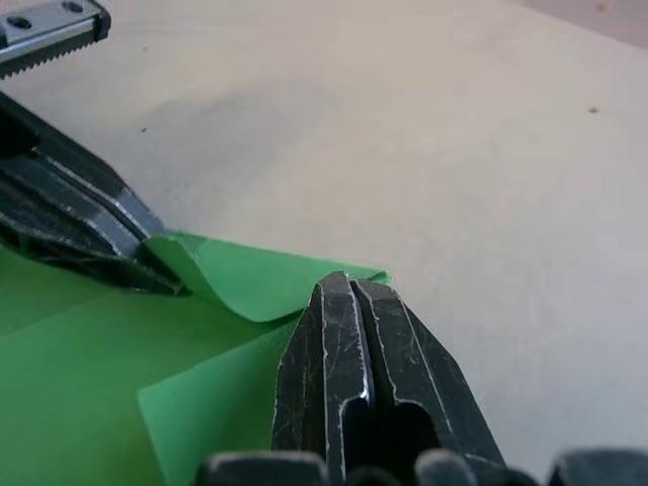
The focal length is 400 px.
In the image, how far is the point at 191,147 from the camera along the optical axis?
0.155m

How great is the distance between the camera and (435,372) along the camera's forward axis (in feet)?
0.206

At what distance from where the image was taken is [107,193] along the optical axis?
110 mm

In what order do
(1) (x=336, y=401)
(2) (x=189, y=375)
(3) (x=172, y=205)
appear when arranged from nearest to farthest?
(1) (x=336, y=401)
(2) (x=189, y=375)
(3) (x=172, y=205)

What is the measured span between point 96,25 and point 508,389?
0.160 meters

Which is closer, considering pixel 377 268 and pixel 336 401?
pixel 336 401

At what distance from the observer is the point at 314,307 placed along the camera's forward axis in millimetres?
74

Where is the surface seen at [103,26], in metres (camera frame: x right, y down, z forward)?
(-0.070, -0.068, 0.125)

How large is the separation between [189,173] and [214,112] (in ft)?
0.117

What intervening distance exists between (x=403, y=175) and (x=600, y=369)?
0.085 meters

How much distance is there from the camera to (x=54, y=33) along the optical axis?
11.3cm

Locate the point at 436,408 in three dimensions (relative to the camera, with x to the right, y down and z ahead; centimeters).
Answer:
(1.6, 2.4, 5.7)

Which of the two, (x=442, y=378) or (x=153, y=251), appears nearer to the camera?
(x=442, y=378)

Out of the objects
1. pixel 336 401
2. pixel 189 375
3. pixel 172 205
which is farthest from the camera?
pixel 172 205

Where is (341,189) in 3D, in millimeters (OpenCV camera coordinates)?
(6, -18, 143)

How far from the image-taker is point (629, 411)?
0.097 m

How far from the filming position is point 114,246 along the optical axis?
10.7 centimetres

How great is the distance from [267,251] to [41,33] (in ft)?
0.291

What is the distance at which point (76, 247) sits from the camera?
105 mm

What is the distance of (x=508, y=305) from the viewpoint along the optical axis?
0.115 meters

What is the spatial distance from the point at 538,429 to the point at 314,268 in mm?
70

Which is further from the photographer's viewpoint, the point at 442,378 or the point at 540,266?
the point at 540,266

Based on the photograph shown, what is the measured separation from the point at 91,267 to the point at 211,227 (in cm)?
3.7
